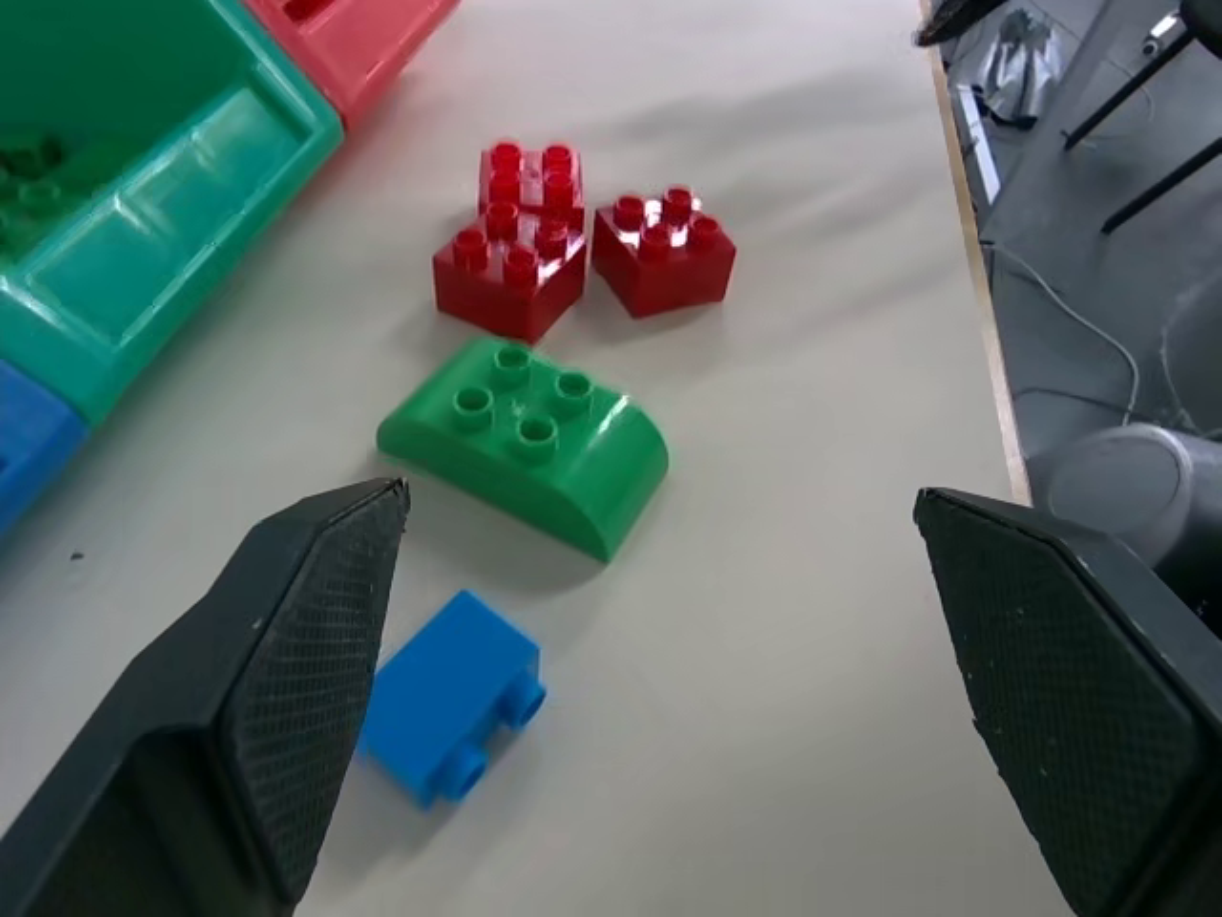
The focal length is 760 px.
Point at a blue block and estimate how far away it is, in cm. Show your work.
Location: (449, 721)
Endpoints: (388, 770), (513, 626)
Apparent size = √((513 - 388)² + (770 - 626)²) = 191 px
True size ≈ 3.1 cm
Distance from the camera = focal length × true size / apparent size = 760 × 3.1 / 191 = 12.3 cm
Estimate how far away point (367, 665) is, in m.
0.085
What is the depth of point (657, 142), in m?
0.281
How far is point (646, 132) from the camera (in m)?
0.286
